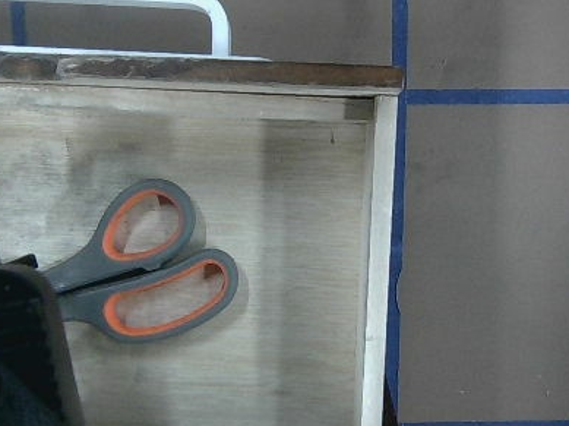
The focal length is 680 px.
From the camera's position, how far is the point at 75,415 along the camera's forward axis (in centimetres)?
16.0

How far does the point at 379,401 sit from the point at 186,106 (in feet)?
0.501

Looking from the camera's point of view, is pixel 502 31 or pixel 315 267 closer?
pixel 315 267

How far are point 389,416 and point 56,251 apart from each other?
7.09 inches

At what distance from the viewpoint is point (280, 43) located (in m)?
0.427

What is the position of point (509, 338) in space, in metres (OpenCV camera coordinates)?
(0.155, 0.087, 0.460)

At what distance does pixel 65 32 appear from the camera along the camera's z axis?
1.423ft

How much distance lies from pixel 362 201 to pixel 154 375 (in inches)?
5.28

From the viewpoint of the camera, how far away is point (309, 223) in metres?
0.334

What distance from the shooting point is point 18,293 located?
0.178 meters

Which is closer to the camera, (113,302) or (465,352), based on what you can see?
(113,302)

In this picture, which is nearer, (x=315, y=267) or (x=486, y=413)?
(x=315, y=267)

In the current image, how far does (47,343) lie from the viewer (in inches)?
6.46

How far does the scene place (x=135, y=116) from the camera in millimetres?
332

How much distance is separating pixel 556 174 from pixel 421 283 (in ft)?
0.374

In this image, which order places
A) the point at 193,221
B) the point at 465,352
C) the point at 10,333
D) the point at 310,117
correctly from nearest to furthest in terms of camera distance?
the point at 10,333 → the point at 310,117 → the point at 193,221 → the point at 465,352

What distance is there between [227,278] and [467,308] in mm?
202

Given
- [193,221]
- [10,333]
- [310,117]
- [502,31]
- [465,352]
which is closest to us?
[10,333]

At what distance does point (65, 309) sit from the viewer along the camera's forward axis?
1.087 feet

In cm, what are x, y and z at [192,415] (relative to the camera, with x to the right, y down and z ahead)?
(-4.6, 10.0, 34.4)

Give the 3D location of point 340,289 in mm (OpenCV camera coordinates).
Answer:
(28, 38, 337)

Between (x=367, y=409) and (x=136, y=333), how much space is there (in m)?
0.117

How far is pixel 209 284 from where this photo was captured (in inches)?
13.29
